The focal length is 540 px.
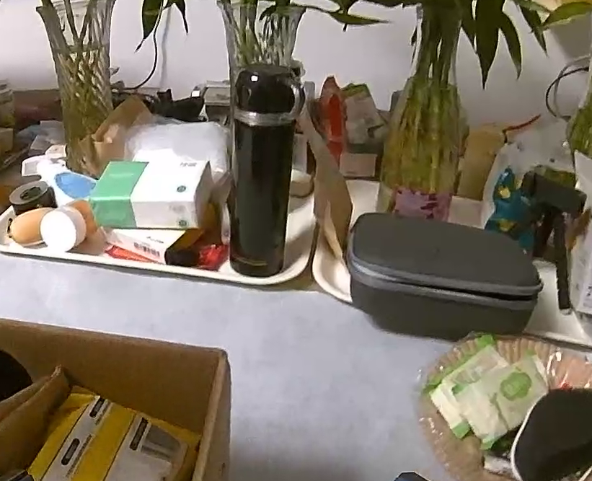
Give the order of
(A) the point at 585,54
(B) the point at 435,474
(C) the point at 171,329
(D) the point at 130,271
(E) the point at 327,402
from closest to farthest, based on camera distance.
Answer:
(B) the point at 435,474 → (E) the point at 327,402 → (C) the point at 171,329 → (D) the point at 130,271 → (A) the point at 585,54

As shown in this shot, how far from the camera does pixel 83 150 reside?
0.755 metres

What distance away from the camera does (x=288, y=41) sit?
2.092ft

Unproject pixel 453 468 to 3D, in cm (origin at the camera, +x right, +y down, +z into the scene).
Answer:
(13.8, 18.4, 41.3)

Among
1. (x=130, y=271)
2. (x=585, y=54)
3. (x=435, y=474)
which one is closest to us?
(x=435, y=474)

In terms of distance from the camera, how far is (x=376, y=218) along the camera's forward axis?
62.4cm

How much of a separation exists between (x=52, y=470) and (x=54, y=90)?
1257 mm

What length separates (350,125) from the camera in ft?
3.287

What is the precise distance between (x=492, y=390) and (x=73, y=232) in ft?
1.608

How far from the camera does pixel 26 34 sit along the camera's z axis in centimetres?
123.0

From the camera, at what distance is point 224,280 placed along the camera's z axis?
61.8 centimetres

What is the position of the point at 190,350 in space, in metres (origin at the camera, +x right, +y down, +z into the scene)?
(-0.057, 0.059, 0.285)

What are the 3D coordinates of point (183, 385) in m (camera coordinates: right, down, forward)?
(-0.063, 0.081, 0.293)

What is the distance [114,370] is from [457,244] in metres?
0.410

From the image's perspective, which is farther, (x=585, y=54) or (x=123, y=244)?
(x=585, y=54)

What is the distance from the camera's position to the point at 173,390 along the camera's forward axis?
29.6 centimetres

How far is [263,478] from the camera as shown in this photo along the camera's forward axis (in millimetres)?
399

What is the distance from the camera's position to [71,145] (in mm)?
756

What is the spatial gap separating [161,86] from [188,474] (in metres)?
1.141

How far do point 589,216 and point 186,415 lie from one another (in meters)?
0.525

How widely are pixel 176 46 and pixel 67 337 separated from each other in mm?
1069

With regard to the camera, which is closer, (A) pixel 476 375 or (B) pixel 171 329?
(A) pixel 476 375

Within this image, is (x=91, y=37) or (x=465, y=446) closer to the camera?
(x=465, y=446)
